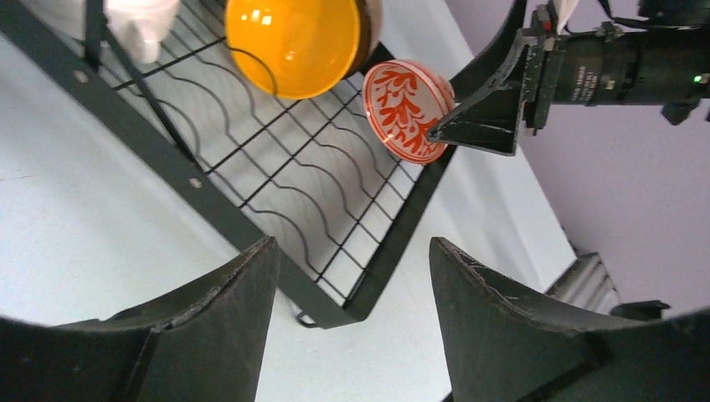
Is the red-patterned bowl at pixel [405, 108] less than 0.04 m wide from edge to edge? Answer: nope
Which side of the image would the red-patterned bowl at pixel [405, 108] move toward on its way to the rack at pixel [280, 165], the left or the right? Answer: left
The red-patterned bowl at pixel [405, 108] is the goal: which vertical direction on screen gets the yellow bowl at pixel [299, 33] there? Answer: down
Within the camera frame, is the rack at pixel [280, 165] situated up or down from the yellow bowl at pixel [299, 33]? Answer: down
